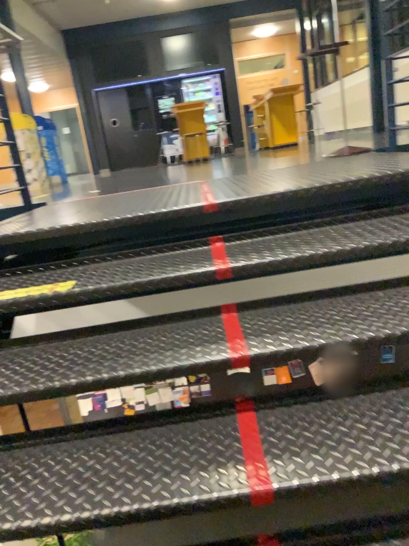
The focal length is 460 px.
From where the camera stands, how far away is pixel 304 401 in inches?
49.2

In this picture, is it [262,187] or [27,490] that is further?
[262,187]

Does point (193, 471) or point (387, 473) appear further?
point (193, 471)

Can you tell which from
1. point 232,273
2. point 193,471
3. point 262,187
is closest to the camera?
point 193,471

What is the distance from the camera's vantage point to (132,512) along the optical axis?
0.98 m

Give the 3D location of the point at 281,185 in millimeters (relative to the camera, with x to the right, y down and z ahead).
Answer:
(327, -342, 1916)

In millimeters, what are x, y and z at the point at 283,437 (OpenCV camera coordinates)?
(196, 417, 1118)

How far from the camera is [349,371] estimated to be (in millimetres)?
1239

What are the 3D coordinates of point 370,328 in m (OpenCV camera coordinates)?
(0.46, 0.17, 1.26)

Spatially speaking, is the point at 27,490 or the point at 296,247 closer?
the point at 27,490

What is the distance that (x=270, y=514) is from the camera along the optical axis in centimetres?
98

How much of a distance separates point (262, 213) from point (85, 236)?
710 millimetres

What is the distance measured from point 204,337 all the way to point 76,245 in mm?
797

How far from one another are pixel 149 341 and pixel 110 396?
0.70ft

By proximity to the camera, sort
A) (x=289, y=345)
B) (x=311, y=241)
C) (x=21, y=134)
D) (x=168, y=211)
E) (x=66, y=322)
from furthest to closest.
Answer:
(x=21, y=134) → (x=66, y=322) → (x=168, y=211) → (x=311, y=241) → (x=289, y=345)

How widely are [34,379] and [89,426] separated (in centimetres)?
20

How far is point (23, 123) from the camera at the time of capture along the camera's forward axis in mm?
2795

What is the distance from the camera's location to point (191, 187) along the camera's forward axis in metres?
2.43

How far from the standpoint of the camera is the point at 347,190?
178 cm

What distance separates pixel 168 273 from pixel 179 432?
0.51 metres

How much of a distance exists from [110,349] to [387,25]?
2501 millimetres

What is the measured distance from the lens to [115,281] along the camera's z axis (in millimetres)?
1503

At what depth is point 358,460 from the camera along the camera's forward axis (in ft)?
3.29
